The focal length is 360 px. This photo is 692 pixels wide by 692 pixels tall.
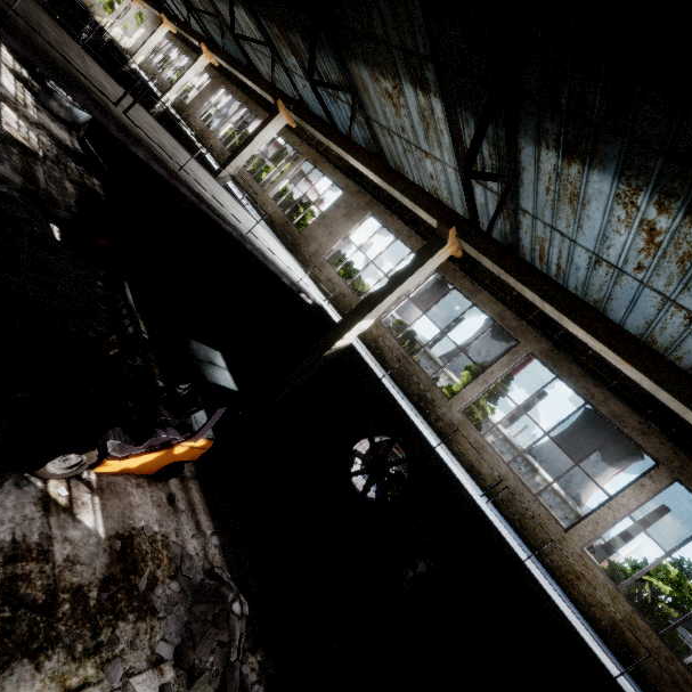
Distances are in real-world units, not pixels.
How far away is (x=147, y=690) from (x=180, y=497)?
115 inches

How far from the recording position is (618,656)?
7557mm

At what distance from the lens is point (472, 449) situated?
10066 mm

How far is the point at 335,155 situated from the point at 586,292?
12.2 meters

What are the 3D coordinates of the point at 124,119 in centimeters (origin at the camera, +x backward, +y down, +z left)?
(-598, -375, 366)

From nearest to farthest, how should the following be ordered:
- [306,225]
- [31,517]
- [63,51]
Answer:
[31,517]
[63,51]
[306,225]

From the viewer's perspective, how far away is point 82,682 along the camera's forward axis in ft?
12.8

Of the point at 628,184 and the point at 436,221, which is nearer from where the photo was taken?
the point at 628,184

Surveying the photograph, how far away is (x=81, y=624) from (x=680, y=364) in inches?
474

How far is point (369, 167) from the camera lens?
11.2m

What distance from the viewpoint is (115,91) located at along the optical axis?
7.50m

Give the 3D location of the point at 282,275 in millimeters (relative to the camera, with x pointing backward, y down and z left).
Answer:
(-9358, -1816, 1646)

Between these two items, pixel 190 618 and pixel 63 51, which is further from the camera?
pixel 63 51

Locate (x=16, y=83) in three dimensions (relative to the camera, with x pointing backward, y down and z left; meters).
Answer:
(-15.89, -11.59, 14.57)

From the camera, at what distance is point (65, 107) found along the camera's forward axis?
16.8 m

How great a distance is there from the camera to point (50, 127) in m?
15.5

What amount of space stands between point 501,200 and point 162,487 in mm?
9770

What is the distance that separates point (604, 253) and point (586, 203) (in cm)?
132

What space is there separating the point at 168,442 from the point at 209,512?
77.3 inches

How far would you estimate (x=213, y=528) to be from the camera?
6.98 metres

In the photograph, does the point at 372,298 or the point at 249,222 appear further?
the point at 249,222

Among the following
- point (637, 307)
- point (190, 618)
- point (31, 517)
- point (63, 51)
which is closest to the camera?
point (31, 517)

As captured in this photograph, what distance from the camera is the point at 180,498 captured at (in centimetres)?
683
